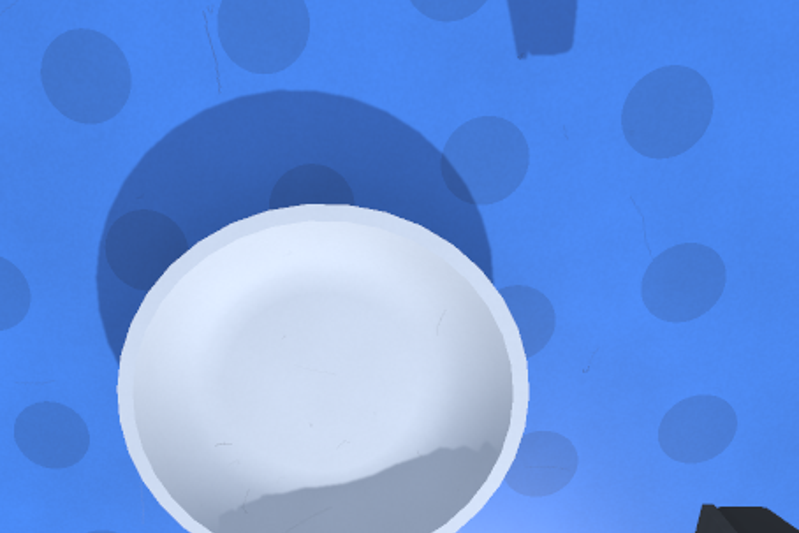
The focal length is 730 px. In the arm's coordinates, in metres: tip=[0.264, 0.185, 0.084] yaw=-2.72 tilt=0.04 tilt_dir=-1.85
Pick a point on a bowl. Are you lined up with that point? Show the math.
Bowl: pixel (322, 389)
Spot straight below the gripper: (319, 387)
Gap right in the picture ≈ 0.001 m
Gap up in the picture ≈ 0.000 m
Picture right, in the arm's axes = (cos(yaw), sin(yaw)) = (cos(-2.72), sin(-2.72)) = (-0.912, -0.409)
Picture up, in the arm's axes = (-sin(yaw), cos(yaw)) = (0.409, -0.912)
Move = gap right × picture right + gap up × picture up = 0.001 × (-0.912, -0.409) + 0.000 × (0.409, -0.912) = (-0.001, 0.000) m
New position = tip + move = (0.264, 0.185) + (-0.001, 0.000) = (0.263, 0.185) m
Length of the move = √((-0.001)² + 0.000²) = 0.001 m
Lined up (within 0.02 m)? 0.001 < 0.02, so yes
